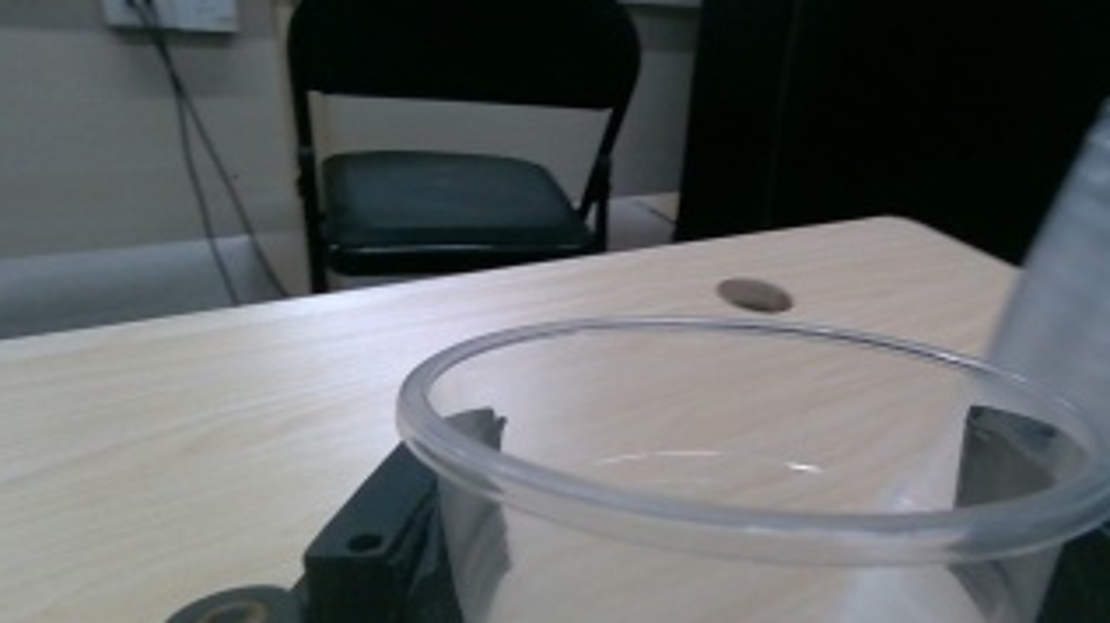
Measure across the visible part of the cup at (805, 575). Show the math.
True size ≈ 5.3 cm
Opposite edges: (456, 575), (1038, 575)
Size in the image = 1038 − 456 = 582 px
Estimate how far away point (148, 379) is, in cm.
32.3
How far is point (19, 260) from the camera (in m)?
1.15
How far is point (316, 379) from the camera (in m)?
0.34
